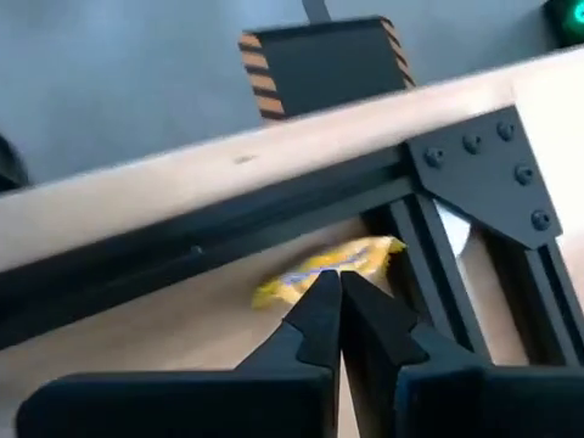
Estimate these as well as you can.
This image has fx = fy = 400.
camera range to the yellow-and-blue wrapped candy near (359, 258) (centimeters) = 14.4
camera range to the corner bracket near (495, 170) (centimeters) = 16.6
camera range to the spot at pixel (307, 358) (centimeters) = 6.1
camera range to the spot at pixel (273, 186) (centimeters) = 13.6
